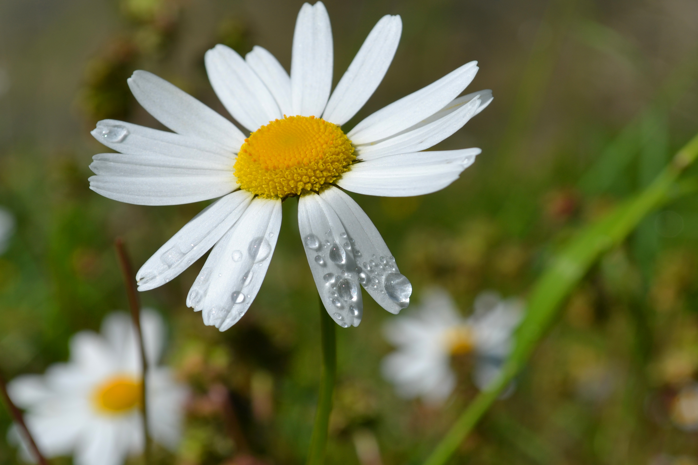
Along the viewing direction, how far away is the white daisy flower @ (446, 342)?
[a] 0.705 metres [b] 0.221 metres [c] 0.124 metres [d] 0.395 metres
b
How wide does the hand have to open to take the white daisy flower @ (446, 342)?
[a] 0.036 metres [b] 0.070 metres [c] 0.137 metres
a
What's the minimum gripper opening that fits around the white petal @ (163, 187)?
0.004 metres
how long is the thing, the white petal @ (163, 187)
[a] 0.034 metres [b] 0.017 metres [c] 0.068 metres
b
